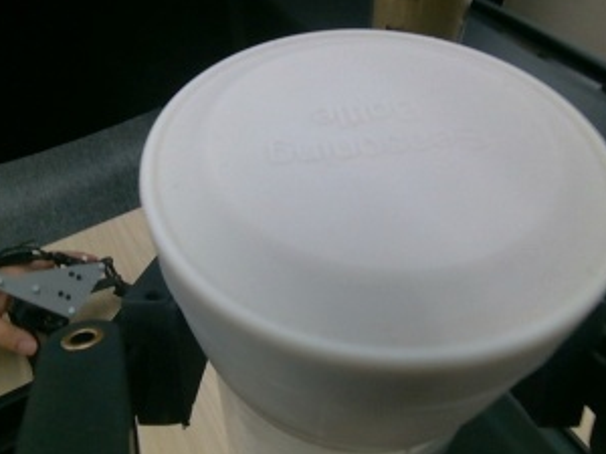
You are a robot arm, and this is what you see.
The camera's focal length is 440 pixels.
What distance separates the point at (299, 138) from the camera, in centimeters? 6.5 cm
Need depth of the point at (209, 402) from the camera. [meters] 0.453 m
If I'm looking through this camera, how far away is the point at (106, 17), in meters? 1.214 m
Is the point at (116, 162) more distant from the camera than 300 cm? No
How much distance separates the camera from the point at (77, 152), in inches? 63.7 in
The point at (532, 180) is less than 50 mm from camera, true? No
